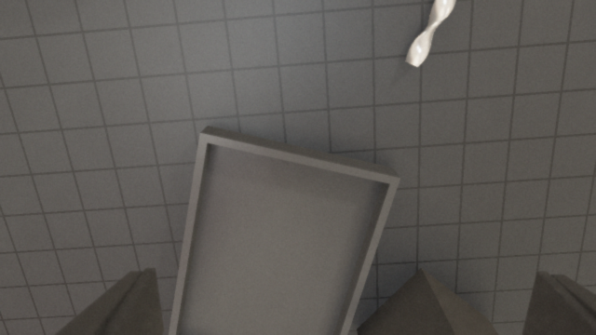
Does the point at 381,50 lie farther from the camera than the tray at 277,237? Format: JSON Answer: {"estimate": false}
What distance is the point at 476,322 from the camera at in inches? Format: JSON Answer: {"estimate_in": 7.5}
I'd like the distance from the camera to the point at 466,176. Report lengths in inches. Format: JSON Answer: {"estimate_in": 7.4}
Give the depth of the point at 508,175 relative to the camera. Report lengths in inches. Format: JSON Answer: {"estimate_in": 7.3}
